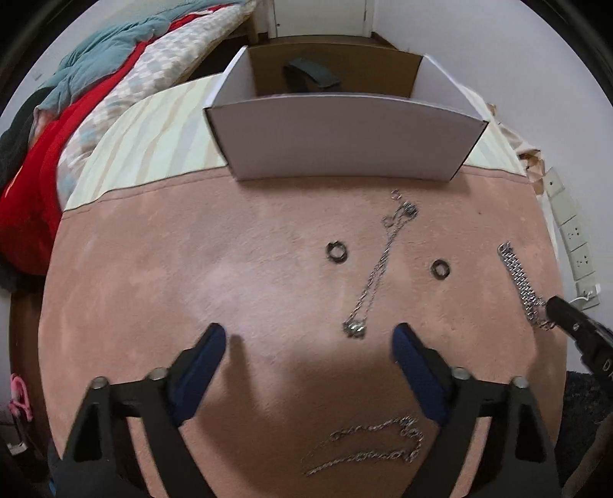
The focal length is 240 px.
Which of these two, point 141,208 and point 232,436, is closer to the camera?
point 232,436

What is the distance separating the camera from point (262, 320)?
0.130m

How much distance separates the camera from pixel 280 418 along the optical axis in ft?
0.358

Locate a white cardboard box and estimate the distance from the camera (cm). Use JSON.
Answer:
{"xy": [345, 142], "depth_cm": 13.3}

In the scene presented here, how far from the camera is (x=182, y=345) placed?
0.124 meters

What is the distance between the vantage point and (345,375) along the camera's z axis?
0.386 ft

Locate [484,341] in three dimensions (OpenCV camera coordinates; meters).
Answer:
(0.119, 0.055, 0.119)

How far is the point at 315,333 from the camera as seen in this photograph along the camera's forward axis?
12.6 cm

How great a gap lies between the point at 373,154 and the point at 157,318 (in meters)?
0.182

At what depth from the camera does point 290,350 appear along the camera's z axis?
4.86 inches

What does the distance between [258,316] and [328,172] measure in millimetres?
110

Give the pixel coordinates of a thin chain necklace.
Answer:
(377, 268)

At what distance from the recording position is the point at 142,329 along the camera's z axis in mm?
126

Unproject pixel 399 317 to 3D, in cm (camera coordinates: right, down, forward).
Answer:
(5.3, 3.4, 12.8)

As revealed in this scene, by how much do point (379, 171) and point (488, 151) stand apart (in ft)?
0.516

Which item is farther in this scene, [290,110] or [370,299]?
[370,299]

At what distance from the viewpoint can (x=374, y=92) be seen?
19.2 cm

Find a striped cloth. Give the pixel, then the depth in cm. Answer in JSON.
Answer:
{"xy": [153, 142], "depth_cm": 19.5}

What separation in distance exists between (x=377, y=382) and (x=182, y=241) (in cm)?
15.6

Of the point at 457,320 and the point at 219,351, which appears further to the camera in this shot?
the point at 457,320
